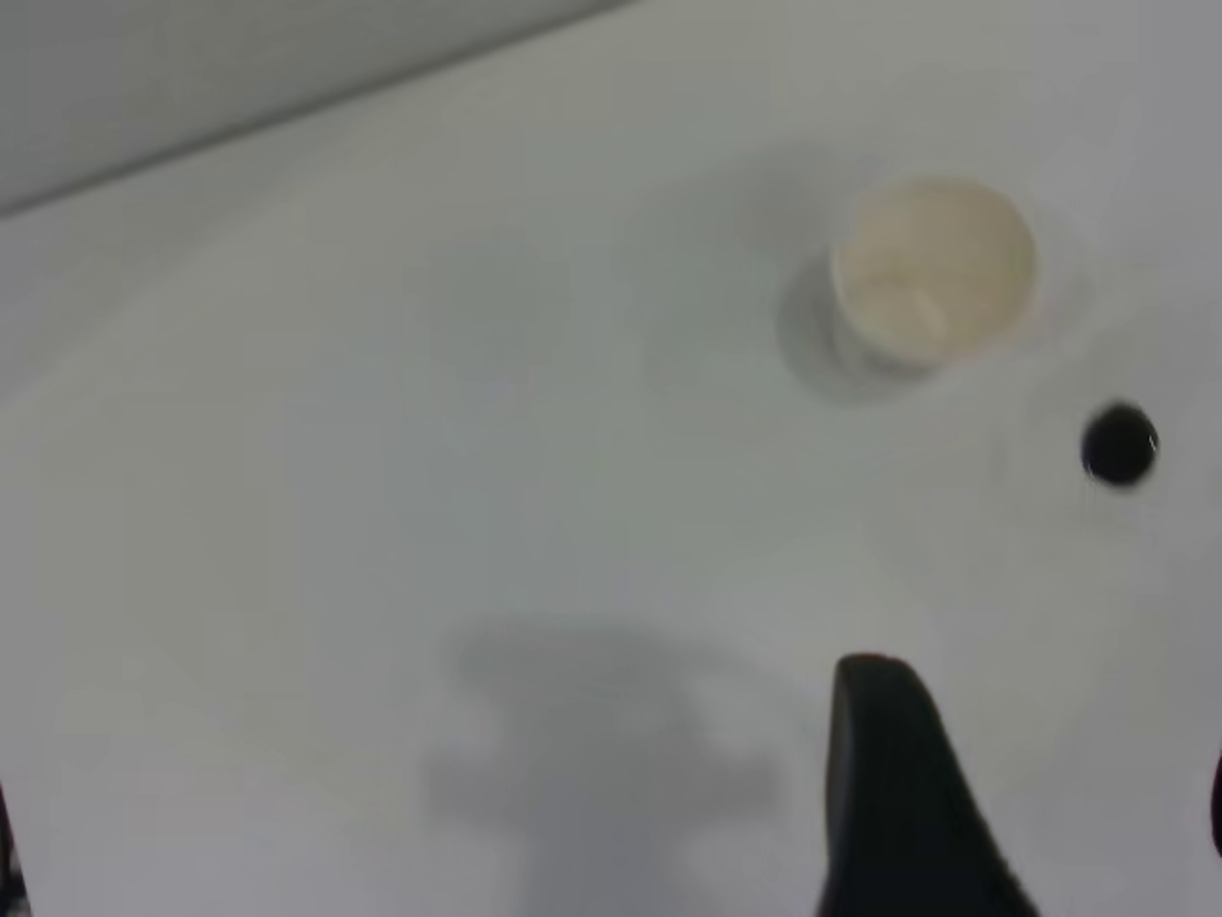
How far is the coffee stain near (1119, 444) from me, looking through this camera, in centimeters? 61.4 centimeters
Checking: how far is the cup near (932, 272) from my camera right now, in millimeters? 609 millimeters
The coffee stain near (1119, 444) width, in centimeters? 3.9 centimeters
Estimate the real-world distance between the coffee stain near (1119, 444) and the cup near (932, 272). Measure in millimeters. 133 millimeters
